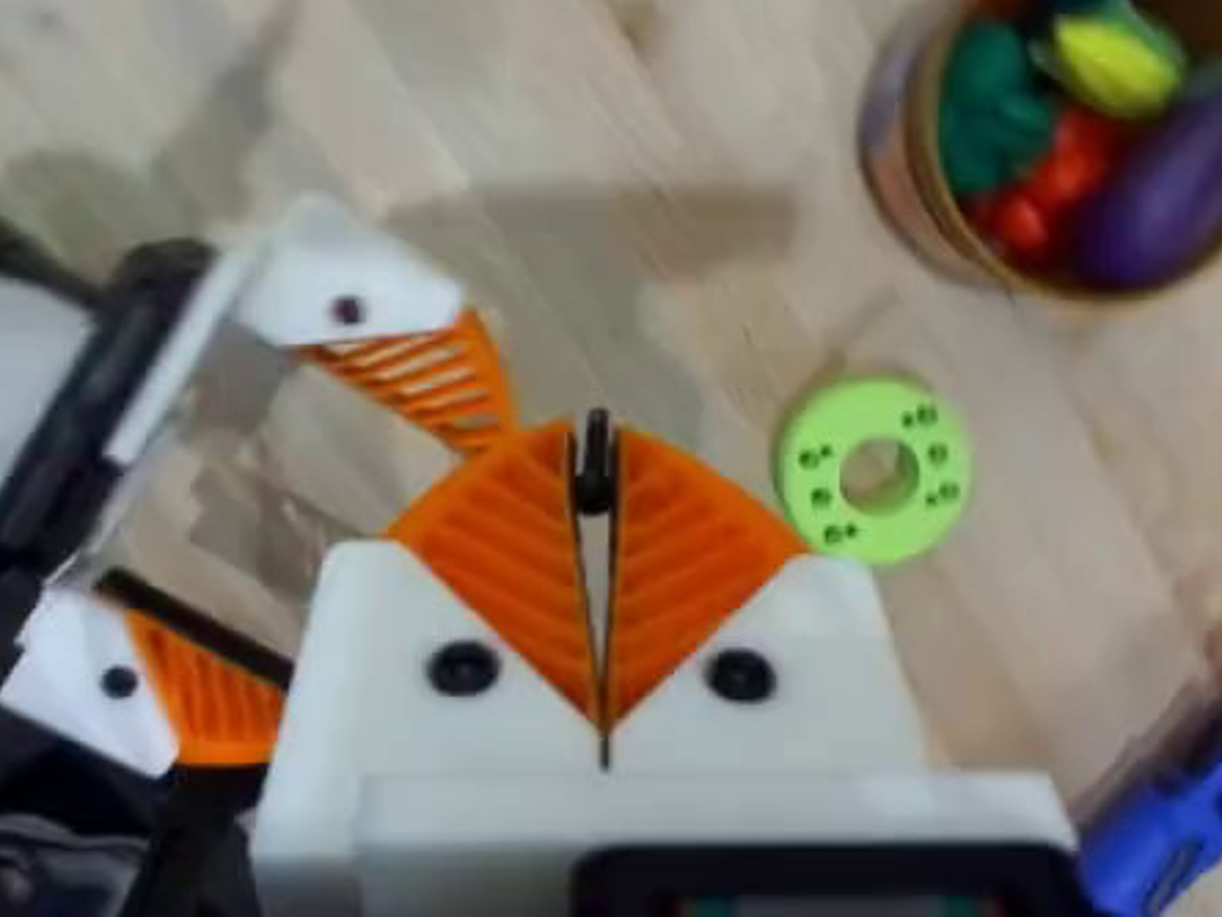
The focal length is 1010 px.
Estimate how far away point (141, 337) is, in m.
0.25
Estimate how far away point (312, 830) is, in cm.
11.7
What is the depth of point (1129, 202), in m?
0.37
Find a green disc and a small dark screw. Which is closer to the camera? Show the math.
Green disc: at (879, 530), depth ≈ 46.6 cm
Small dark screw: at (463, 665), depth ≈ 14.1 cm
Comparison: 14.1 < 46.6
Answer: small dark screw
